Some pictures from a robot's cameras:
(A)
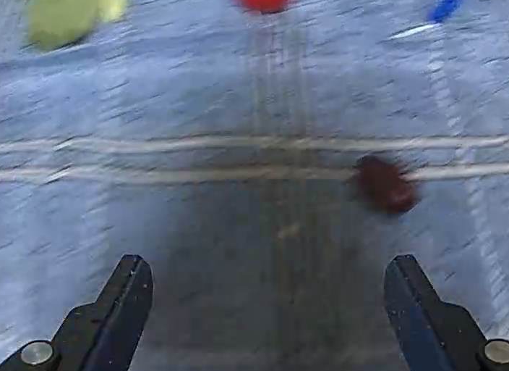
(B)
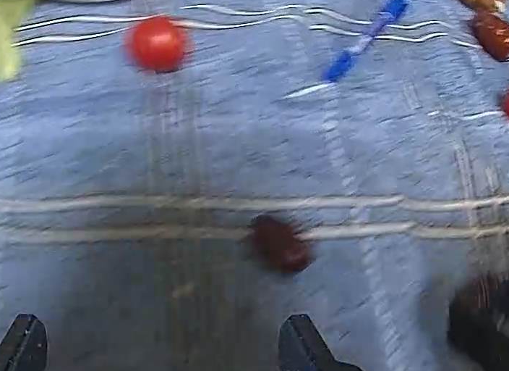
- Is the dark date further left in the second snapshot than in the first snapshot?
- Yes.
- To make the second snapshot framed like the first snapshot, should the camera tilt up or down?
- Down.
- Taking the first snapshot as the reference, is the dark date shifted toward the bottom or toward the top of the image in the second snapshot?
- Toward the bottom.
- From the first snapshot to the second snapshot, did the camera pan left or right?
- Right.
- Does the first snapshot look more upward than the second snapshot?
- No.
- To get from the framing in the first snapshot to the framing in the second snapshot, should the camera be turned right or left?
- Right.
